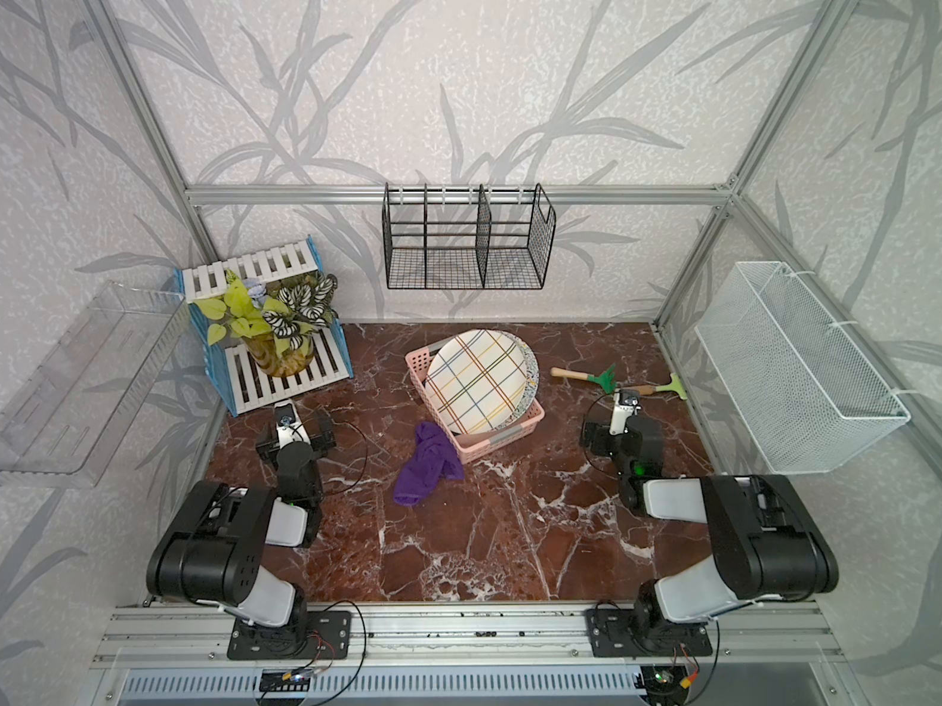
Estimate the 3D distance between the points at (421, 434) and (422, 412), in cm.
7.9
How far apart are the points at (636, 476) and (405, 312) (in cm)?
73.7
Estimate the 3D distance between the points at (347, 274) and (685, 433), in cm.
90.7
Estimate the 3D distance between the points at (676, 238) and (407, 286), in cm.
68.6
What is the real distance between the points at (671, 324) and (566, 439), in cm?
52.4
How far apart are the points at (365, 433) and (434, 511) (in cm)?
24.0
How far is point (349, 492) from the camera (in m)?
0.92
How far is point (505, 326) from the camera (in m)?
1.23
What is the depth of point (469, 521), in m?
0.88
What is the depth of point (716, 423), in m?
1.06
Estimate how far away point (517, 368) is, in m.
0.97
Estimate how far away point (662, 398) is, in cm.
107.5
